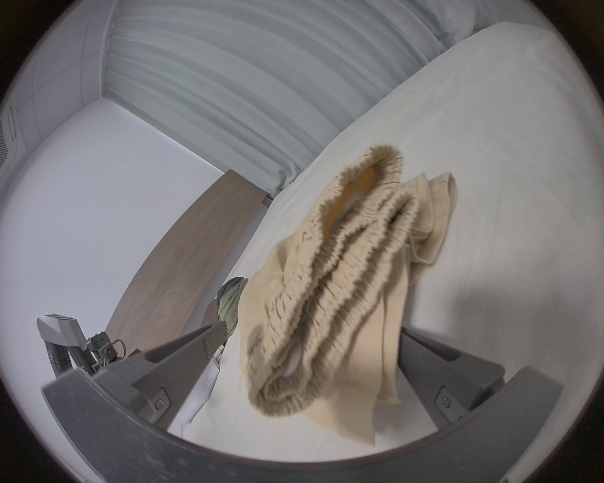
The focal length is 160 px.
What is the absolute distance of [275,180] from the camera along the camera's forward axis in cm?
119.0

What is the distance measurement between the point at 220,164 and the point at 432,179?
1427 millimetres

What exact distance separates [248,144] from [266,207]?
1.663 feet

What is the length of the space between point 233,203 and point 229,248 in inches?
14.15

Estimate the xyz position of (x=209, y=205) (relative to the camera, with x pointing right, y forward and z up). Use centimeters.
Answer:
(-64.2, 104.2, 25.4)

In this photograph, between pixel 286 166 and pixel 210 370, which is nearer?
pixel 210 370

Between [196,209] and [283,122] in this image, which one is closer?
[283,122]

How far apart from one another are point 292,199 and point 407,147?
0.521m

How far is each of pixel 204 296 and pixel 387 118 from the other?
1.129 metres

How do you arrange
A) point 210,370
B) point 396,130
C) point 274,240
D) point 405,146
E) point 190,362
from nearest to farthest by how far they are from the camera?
point 190,362
point 405,146
point 396,130
point 210,370
point 274,240

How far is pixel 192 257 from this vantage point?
0.869 metres

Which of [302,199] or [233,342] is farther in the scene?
[302,199]

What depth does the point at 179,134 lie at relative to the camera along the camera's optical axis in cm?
98.6

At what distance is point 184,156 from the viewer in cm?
109.5

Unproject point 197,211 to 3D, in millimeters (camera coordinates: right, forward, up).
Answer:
(-702, 982, 209)

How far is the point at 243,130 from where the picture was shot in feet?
3.099

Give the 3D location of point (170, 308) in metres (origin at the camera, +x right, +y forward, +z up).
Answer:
(-0.708, 0.703, -0.359)

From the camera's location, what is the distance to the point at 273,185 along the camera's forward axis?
4.021ft

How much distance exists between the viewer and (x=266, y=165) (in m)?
1.116

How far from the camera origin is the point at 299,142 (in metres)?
0.957

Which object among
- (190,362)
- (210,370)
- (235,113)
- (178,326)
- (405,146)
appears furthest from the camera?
(235,113)

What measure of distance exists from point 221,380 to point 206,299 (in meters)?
0.693

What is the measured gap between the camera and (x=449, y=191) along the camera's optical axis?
0.104 metres
